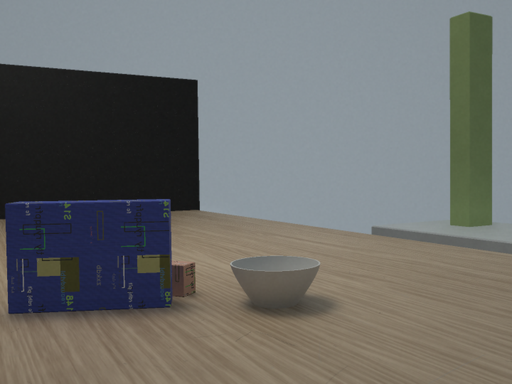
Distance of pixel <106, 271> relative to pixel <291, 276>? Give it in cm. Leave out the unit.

17

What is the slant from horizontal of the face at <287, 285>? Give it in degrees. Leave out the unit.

61

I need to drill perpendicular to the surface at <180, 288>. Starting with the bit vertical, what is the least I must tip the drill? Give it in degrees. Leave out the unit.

90

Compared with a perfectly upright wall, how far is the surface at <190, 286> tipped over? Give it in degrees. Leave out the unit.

0

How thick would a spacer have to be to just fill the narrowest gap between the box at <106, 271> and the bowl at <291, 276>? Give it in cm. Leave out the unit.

6

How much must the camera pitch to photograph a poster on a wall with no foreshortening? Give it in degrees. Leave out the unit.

2

